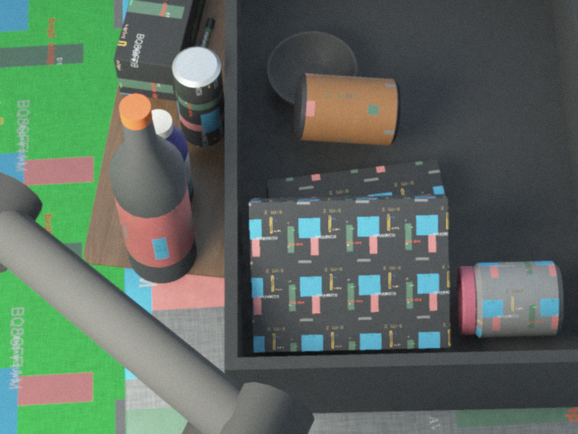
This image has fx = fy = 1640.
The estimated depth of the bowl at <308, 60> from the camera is 1.93 meters.
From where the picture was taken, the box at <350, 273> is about 1.70 meters away.
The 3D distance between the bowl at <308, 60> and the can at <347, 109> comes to 0.16 meters.
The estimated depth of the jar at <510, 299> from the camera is 1.70 meters.
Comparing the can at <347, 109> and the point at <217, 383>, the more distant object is the can at <347, 109>.
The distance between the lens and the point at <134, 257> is 1.77 meters.
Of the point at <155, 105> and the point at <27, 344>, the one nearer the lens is the point at <155, 105>.
